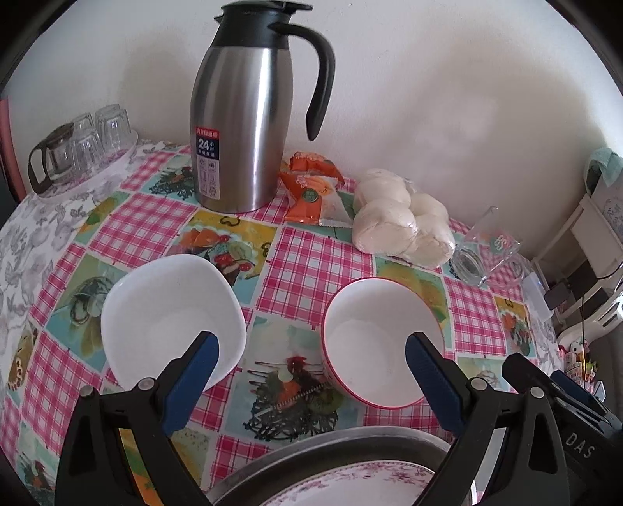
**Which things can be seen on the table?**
There is a tall jug, a squarish white bowl, a round bowl with a red rim, an orange packet, wrapped round white items, a clear glass mug, a tray of glasses with a small pot, and a metal tray holding a patterned plate.

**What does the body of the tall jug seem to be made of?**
It seems to be made of brushed metal, probably stainless steel.

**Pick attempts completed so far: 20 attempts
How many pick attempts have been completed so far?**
So far, 20 pick attempts have been completed.

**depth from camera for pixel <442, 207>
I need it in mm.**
305 mm, roughly.

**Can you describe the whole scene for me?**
A table covered with a colourful patchwork-style cloth of pink checks and farm pictures stands against a pale wall. On it are a tall jug, two bowls, some glassware, an orange packet, a bundle of round white items and a metal tray with a plate. Dark gripper parts reach in from the bottom of the view.

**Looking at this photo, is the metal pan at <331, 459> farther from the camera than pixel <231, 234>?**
nope

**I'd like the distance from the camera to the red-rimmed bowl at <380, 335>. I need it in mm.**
Roughly 235 mm.

